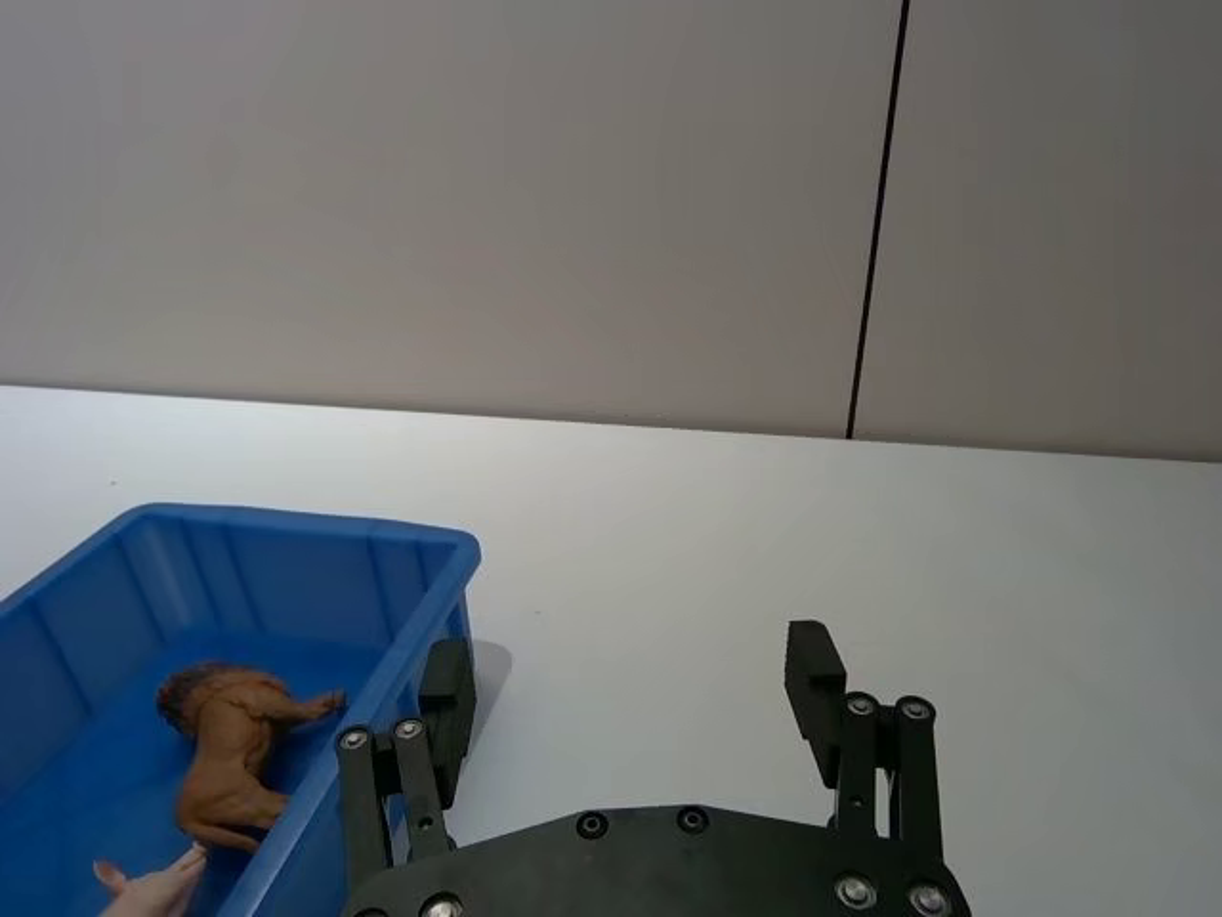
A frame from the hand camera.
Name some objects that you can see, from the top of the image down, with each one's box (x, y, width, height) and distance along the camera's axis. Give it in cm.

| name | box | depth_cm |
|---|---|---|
| blue plastic bin | [0, 504, 479, 413] | 30.3 |
| brown lion figurine | [157, 663, 189, 191] | 29.0 |

